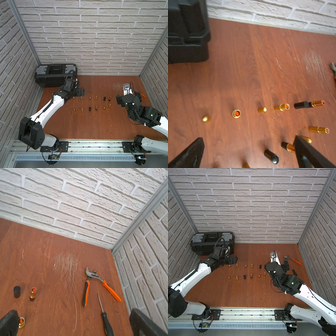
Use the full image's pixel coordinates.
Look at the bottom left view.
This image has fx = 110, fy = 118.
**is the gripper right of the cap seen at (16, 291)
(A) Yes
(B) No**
A

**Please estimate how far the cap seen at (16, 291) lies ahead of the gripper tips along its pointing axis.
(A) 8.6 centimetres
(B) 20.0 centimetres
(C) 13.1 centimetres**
B

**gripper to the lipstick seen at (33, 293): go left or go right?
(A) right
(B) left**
B

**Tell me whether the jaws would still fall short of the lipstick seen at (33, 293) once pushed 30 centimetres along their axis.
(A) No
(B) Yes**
A

